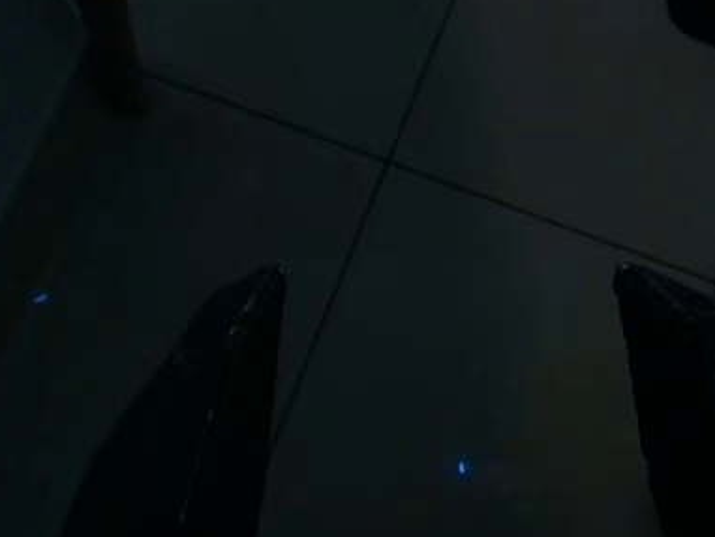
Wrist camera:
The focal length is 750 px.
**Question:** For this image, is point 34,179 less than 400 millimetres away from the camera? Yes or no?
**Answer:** No

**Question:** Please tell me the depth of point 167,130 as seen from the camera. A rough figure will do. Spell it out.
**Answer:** Seven hundred ninety-four millimetres

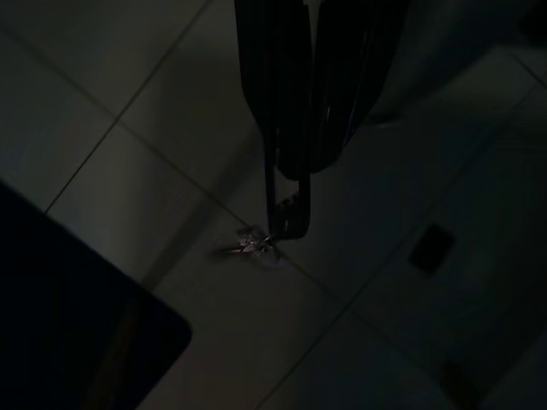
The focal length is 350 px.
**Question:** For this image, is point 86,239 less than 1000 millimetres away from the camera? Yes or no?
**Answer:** Yes

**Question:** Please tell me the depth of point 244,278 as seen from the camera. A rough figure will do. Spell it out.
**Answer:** Seven hundred thirty-five millimetres

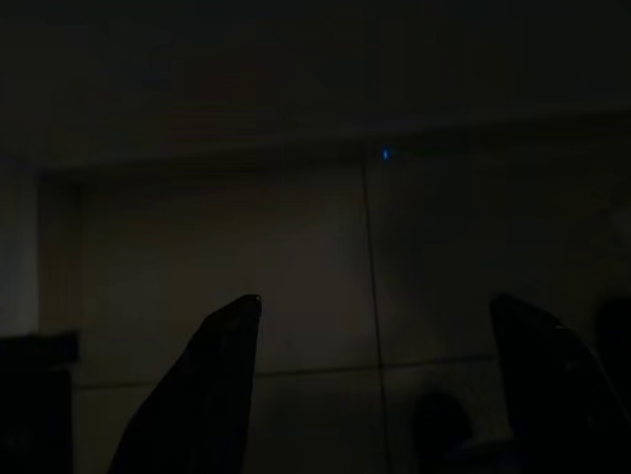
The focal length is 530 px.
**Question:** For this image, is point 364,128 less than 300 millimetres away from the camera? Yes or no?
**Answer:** No

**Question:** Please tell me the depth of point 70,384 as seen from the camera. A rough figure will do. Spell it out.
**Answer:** Six hundred seventy-six millimetres

